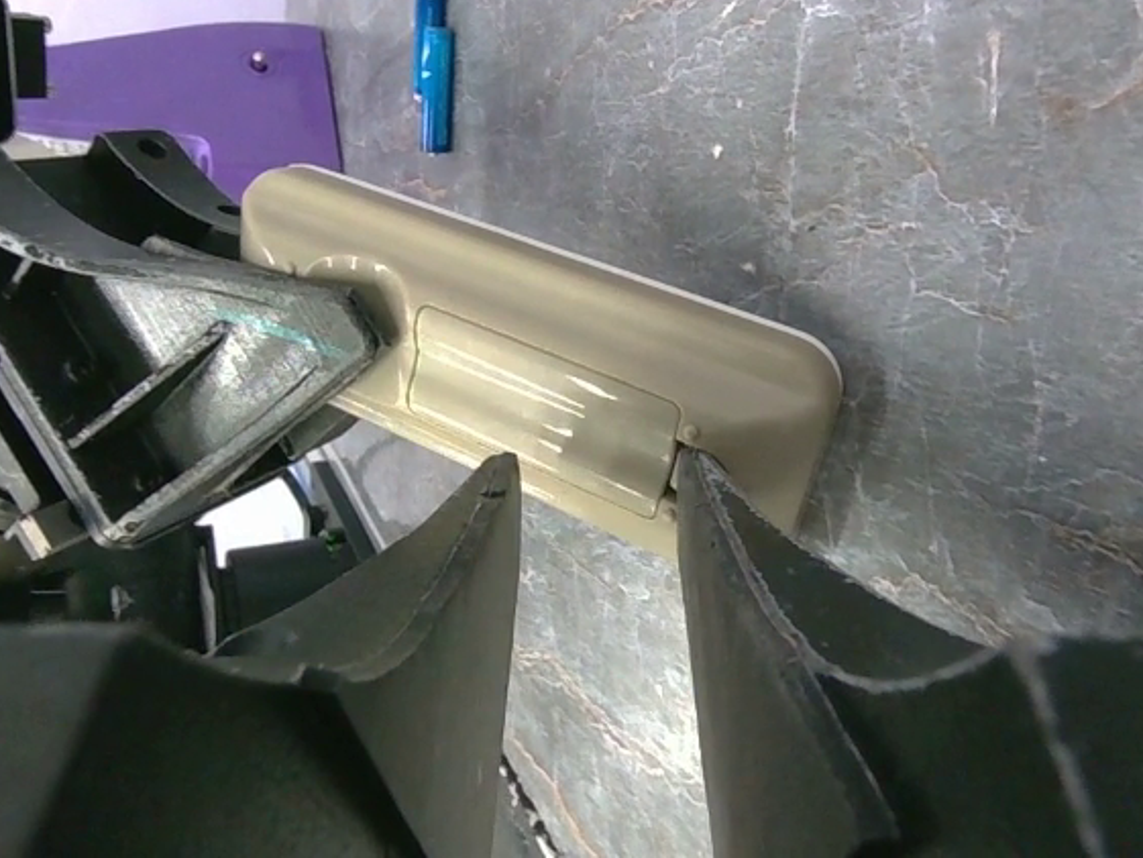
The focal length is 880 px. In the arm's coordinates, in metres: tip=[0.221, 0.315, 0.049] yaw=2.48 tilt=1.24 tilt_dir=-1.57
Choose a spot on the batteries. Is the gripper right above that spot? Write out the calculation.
Batteries: pixel (434, 62)
Spot straight below the gripper: (640, 468)
Gap right in the picture ≈ -0.173 m
Gap up in the picture ≈ 0.119 m
Picture right, in the arm's axes = (cos(yaw), sin(yaw)) = (cos(2.48), sin(2.48)) = (-0.789, 0.614)
Picture up, in the arm's axes = (-sin(yaw), cos(yaw)) = (-0.614, -0.789)
Move = gap right · picture right + gap up · picture up = -0.173 · (-0.789, 0.614) + 0.119 · (-0.614, -0.789) = (0.063, -0.200) m
Goal = tip + move = (0.221, 0.315) + (0.063, -0.200) = (0.284, 0.115) m
Distance to move = √(0.063² + (-0.200)²) = 0.210 m
Lined up (within 0.02 m)? 0.210 ≥ 0.02, so no
